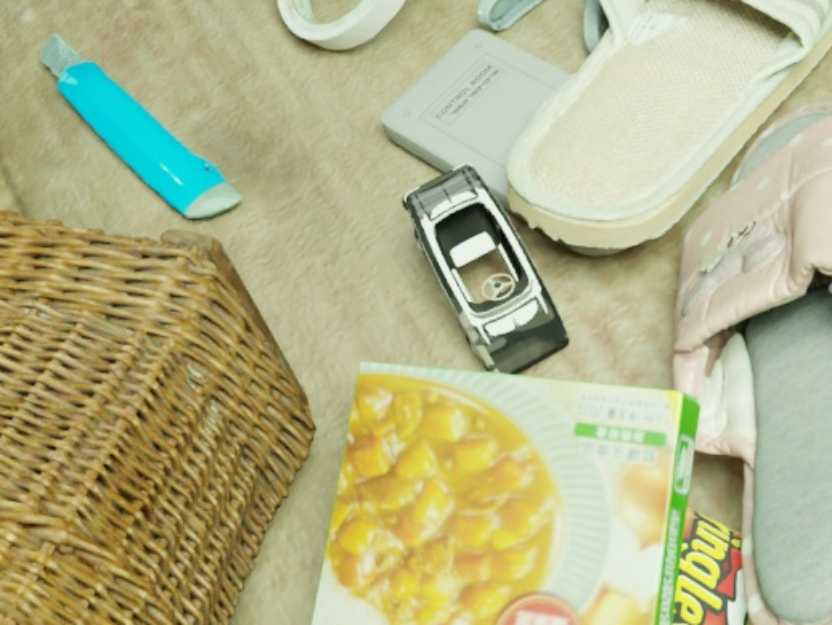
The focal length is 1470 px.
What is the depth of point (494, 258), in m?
0.618
